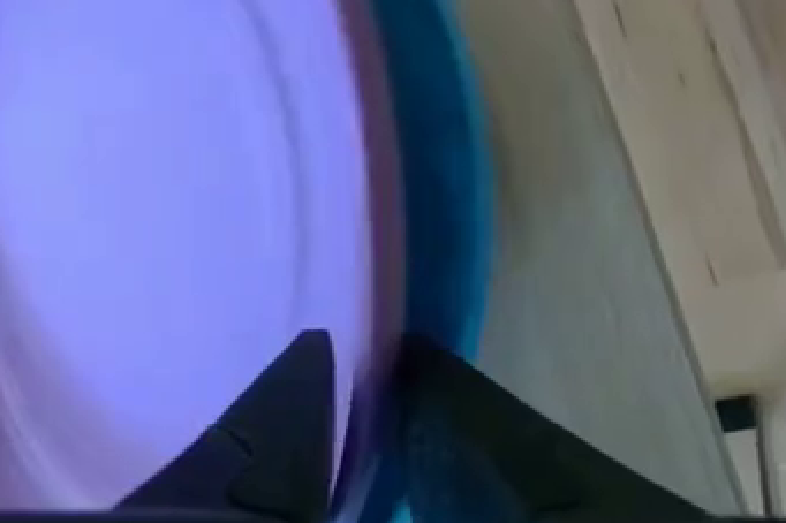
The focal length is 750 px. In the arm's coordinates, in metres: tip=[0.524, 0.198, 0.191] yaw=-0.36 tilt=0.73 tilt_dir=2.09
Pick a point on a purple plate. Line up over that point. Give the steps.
Purple plate: at (123, 199)
Where the gripper would land: (488, 350)
Offset right in the picture ≈ -0.071 m
Offset up in the picture ≈ 0.033 m
Picture right, in the arm's axes = (cos(yaw), sin(yaw)) = (cos(-0.36), sin(-0.36)) = (0.936, -0.352)
Picture up, in the arm's axes = (-sin(yaw), cos(yaw)) = (0.352, 0.936)
Move = offset right × picture right + offset up × picture up = -0.071 × (0.936, -0.352) + 0.033 × (0.352, 0.936) = (-0.055, 0.056) m
Goal = tip + move = (0.524, 0.198) + (-0.055, 0.056) = (0.469, 0.254) m
Length of the move = √((-0.055)² + 0.056²) = 0.078 m
Lined up already (within 0.02 m)? 0.078 ≥ 0.02, so no
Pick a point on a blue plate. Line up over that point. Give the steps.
Blue plate: at (434, 95)
Where the gripper would land: (488, 350)
Offset right in the picture ≈ 0.010 m (as if seen from straight overhead; perspective puts the point's pixel left of the landing spot)
Offset up in the picture ≈ 0.039 m
Picture right, in the arm's axes = (cos(yaw), sin(yaw)) = (cos(-0.36), sin(-0.36)) = (0.936, -0.352)
Picture up, in the arm's axes = (-sin(yaw), cos(yaw)) = (0.352, 0.936)
Move = offset right × picture right + offset up × picture up = 0.010 × (0.936, -0.352) + 0.039 × (0.352, 0.936) = (0.023, 0.033) m
Goal = tip + move = (0.524, 0.198) + (0.023, 0.033) = (0.547, 0.231) m
Length of the move = √(0.023² + 0.033²) = 0.040 m
Lined up already (within 0.02 m)? 0.040 ≥ 0.02, so no
